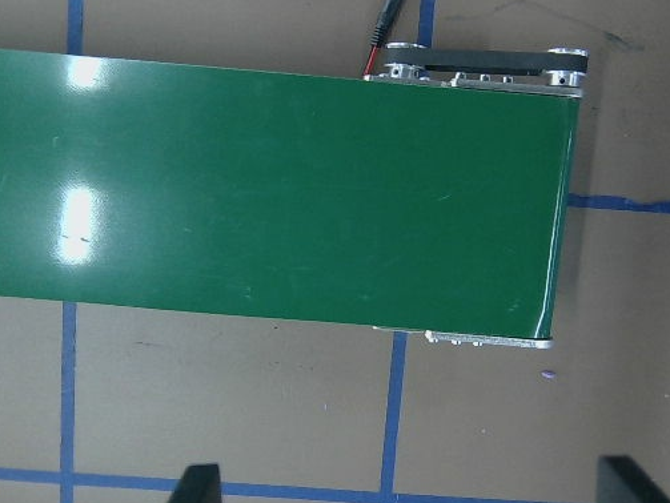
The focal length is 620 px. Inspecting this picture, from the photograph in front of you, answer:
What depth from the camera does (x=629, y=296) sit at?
1.466 ft

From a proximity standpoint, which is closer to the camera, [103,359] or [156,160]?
[156,160]

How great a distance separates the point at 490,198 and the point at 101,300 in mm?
250

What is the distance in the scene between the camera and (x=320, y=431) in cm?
47.1

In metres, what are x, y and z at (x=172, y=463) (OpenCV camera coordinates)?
(-0.124, 0.163, 0.479)

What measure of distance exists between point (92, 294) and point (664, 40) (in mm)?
420

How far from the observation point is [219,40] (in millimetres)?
428

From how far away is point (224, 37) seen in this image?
0.43 metres

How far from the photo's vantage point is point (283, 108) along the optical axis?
36.9cm

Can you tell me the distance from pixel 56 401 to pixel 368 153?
0.999 feet

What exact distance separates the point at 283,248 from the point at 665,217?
10.95 inches

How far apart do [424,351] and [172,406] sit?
19.4 cm

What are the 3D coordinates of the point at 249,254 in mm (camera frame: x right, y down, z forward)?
(-53, 2, 385)

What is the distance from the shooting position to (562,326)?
1.483 feet

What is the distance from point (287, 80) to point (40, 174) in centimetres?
16.1

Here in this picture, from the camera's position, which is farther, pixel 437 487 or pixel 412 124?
pixel 437 487

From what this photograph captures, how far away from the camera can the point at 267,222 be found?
381 millimetres

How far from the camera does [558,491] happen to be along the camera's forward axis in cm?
47.2

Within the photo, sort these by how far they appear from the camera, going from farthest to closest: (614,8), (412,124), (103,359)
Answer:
(103,359), (614,8), (412,124)

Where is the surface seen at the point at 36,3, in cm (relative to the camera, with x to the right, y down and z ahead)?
(-20.5, -17.1, 42.9)

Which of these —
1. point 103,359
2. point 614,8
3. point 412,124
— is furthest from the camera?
point 103,359

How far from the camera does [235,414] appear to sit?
0.47m

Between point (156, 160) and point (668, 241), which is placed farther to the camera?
point (668, 241)
